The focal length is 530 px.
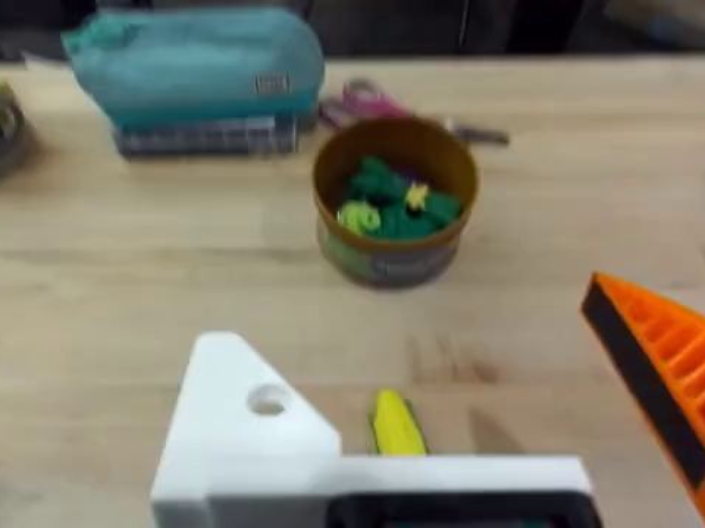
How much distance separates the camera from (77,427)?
0.427 m

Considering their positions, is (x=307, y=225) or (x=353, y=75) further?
(x=353, y=75)

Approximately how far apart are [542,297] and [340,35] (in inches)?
75.16

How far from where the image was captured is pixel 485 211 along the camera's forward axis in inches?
21.33

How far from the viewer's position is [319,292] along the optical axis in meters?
0.492

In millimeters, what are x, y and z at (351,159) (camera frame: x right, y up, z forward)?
(-1, 96, 488)

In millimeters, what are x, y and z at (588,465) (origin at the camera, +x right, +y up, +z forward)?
(182, -157, 418)

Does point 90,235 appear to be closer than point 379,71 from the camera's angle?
Yes

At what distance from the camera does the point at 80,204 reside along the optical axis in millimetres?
543

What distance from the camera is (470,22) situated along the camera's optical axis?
2.183 metres

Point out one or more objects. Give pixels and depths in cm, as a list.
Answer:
- holder [389,217]: 46.6 cm

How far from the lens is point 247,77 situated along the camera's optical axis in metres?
0.523

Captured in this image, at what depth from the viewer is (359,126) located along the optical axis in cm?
47.0

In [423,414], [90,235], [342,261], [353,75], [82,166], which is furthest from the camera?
[353,75]

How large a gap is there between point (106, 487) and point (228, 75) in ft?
1.249

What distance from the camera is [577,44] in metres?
2.053

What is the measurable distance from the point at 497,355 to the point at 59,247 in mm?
425

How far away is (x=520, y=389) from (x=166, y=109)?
0.429 metres
